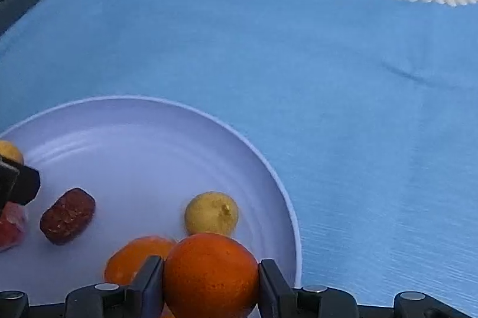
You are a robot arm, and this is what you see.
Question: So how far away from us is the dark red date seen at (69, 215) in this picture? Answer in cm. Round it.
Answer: Around 23 centimetres.

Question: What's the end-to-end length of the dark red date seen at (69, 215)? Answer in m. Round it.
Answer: Roughly 0.03 metres at its longest.

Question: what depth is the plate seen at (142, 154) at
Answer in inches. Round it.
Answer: 10 inches from the camera.

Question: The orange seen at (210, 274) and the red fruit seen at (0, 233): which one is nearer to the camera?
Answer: It looks like the orange is nearer.

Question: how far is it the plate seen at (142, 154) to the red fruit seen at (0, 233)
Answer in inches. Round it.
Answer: Close to 4 inches.

